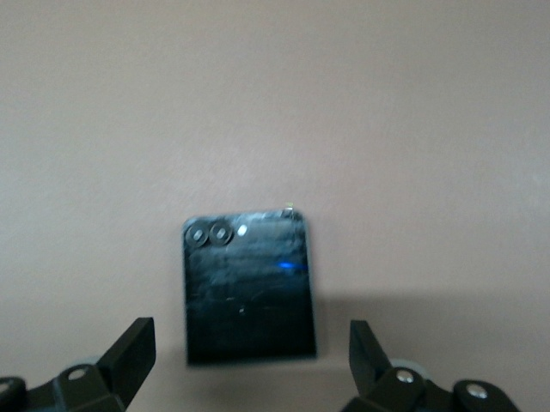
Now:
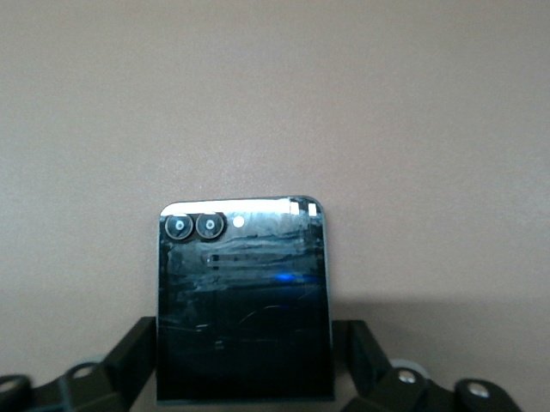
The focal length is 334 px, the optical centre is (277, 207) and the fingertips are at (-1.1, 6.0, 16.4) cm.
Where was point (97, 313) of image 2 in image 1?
[135, 303]
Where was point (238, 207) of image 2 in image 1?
[242, 217]
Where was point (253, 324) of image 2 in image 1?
[255, 308]
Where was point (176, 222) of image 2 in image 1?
[195, 233]
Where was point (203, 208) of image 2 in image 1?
[215, 220]
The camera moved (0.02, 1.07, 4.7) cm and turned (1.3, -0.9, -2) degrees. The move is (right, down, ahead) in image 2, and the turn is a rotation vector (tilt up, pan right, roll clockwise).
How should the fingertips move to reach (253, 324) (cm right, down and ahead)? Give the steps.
Same point in image 1: (255, 308)
Lens distortion: small
Without the rotation = (255, 308) rotated by (-1.3, 0.9, 2) degrees = (256, 315)
Parallax in y = 315 - 324 = -9 px, too small to triangulate
Depth ≈ 13.6 cm
Right of the camera = (x - centre x) * depth / focal length = (253 - 277) * 13.6 / 334 = -1.0 cm
Down from the camera = (y - centre y) * depth / focal length = (324 - 207) * 13.6 / 334 = 4.8 cm
From the fingertips = (right, down, depth) - fingertips = (-1.0, 4.8, 13.6) - (-1.1, 6.0, 16.4) = (0.1, -1.2, -2.8) cm
If I closed now, would that point be between the fingertips? maybe
